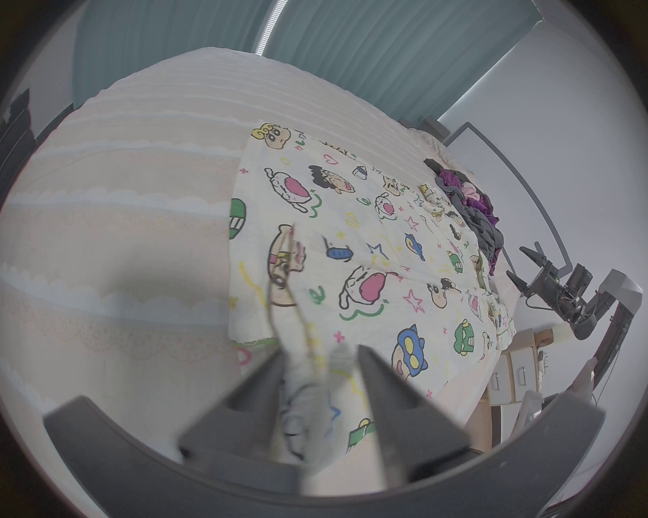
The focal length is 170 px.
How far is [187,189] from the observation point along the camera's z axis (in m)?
0.110

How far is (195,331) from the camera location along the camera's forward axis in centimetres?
7.8

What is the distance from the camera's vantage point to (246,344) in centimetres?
8.7

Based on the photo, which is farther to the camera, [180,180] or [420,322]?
[420,322]

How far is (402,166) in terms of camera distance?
387 mm

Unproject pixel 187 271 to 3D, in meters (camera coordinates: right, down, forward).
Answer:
(-0.081, 0.008, 0.089)

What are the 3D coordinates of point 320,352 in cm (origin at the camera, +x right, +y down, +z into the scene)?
(-0.1, 5.5, 9.5)

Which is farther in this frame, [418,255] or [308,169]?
[418,255]

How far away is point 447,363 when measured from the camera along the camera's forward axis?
143 millimetres

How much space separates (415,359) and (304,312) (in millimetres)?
104

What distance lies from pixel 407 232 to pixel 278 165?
179mm

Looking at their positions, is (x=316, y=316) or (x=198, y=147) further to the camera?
(x=198, y=147)

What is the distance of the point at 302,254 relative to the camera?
12.6cm

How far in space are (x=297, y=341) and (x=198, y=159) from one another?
0.173 m

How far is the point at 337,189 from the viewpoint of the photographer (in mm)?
188

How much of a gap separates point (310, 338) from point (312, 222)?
93mm

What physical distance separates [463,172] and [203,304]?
4.858ft

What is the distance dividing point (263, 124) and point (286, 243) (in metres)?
0.174

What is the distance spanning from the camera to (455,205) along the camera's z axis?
496mm

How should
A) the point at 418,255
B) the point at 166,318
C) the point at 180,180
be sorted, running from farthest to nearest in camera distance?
the point at 418,255 → the point at 180,180 → the point at 166,318

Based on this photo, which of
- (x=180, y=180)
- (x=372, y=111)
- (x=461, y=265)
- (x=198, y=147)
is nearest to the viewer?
(x=180, y=180)

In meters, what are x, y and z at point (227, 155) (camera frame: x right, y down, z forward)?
(-0.093, -0.101, 0.143)

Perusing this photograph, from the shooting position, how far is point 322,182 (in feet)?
0.598
